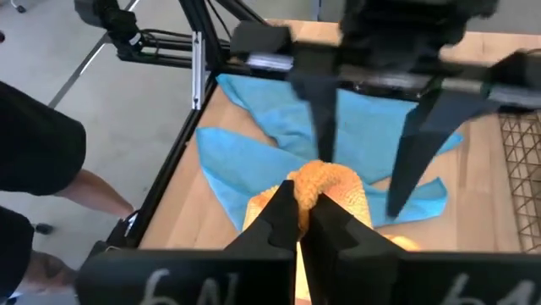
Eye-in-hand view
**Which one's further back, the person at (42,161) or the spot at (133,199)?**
The spot at (133,199).

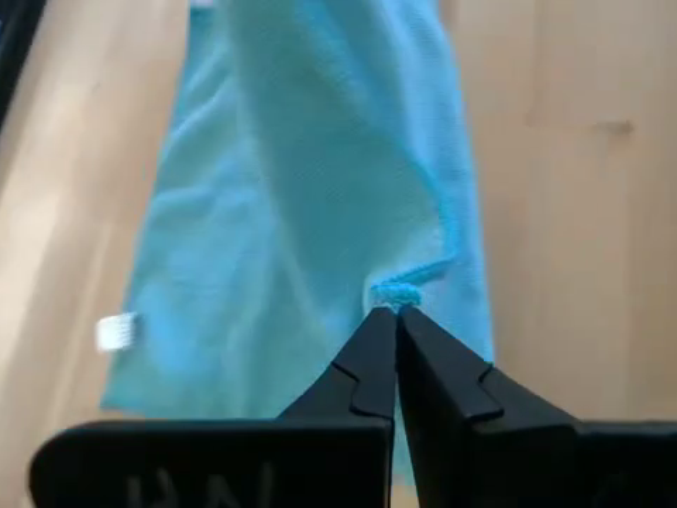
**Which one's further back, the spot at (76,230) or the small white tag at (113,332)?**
The spot at (76,230).

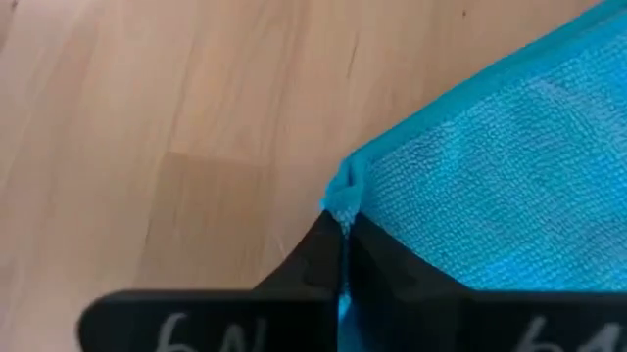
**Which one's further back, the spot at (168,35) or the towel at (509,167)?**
The spot at (168,35).

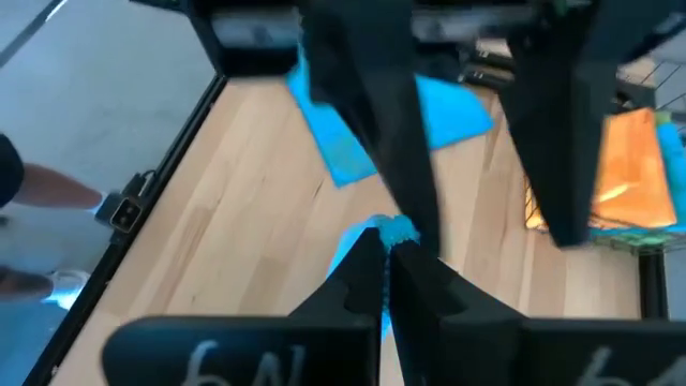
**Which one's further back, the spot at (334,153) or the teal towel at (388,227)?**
The spot at (334,153).

